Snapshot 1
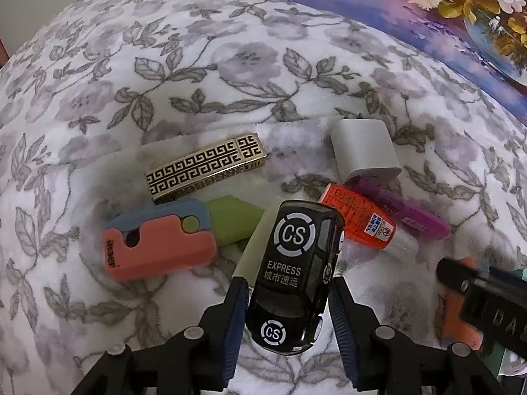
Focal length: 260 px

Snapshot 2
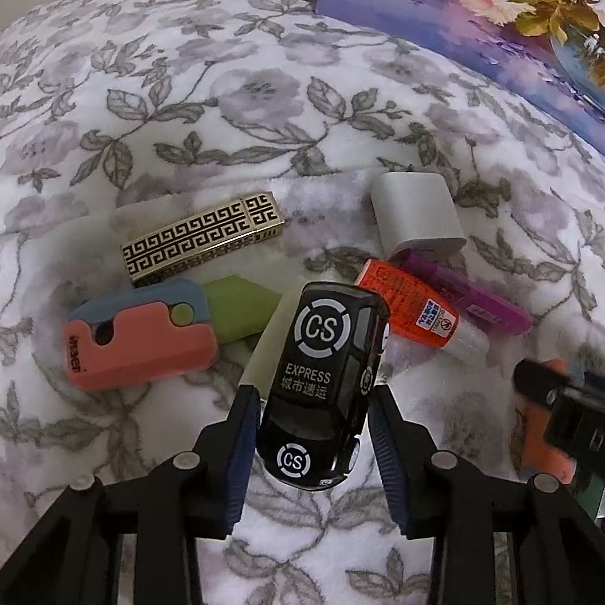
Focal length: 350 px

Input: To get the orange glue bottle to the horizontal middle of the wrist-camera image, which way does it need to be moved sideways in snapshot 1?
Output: Left
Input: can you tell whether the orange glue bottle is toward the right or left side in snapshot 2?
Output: Right
